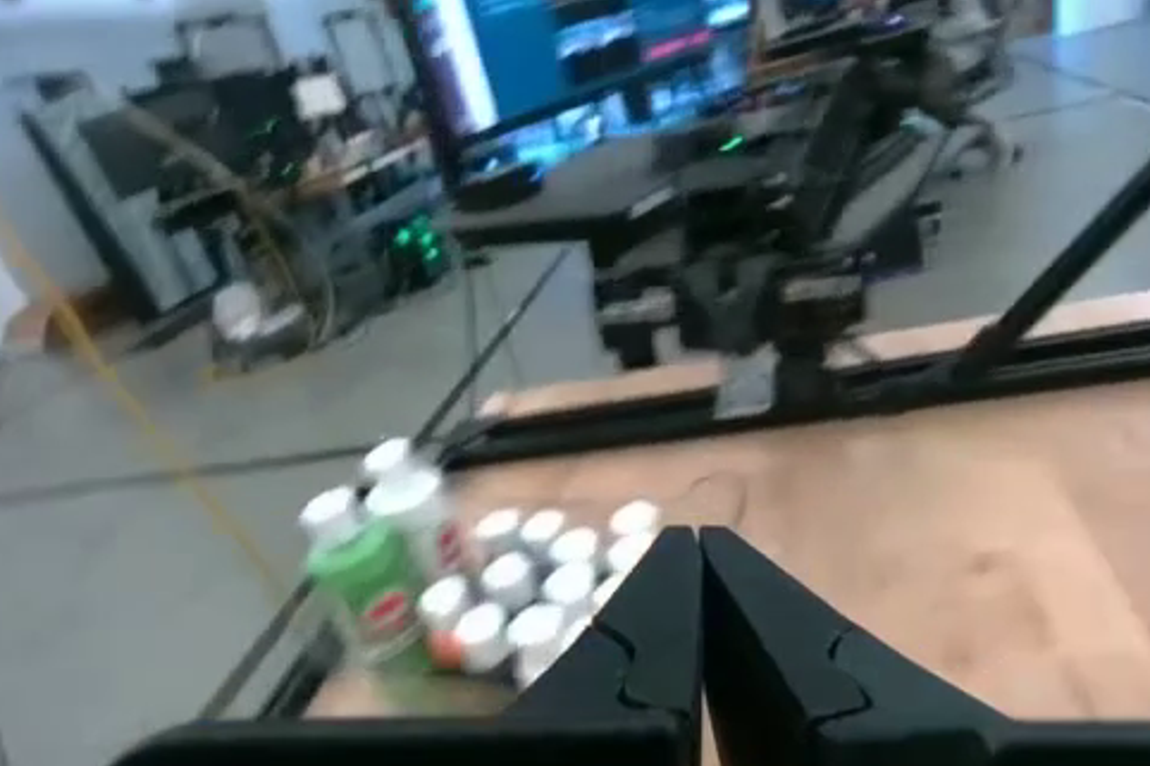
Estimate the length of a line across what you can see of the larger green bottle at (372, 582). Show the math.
Actual size ≈ 12.2 cm
Edge pixels: (318, 495), (426, 669)
Size in pixels = √((426 − 318)² + (669 − 495)²) = 205 px
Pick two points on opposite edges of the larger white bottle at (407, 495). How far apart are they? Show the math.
Actual size ≈ 9.1 cm
Edge pixels: (369, 452), (464, 559)
Size in pixels = √((464 − 369)² + (559 − 452)²) = 143 px
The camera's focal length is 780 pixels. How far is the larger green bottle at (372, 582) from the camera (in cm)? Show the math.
Distance from the camera = focal length × actual size / size in pixels = 780 × 12.2 / 205 = 46.4 cm
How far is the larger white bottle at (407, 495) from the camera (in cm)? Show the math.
Distance from the camera = focal length × actual size / size in pixels = 780 × 9.1 / 143 = 49.6 cm
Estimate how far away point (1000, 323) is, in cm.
64.7
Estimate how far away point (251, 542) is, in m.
2.489
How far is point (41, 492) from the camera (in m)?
3.373
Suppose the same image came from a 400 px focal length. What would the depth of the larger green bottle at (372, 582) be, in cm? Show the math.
Distance from the camera = focal length × actual size / size in pixels = 400 × 12.2 / 205 = 23.8 cm
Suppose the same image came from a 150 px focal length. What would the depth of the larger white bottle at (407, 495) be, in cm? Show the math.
Distance from the camera = focal length × actual size / size in pixels = 150 × 9.1 / 143 = 9.5 cm
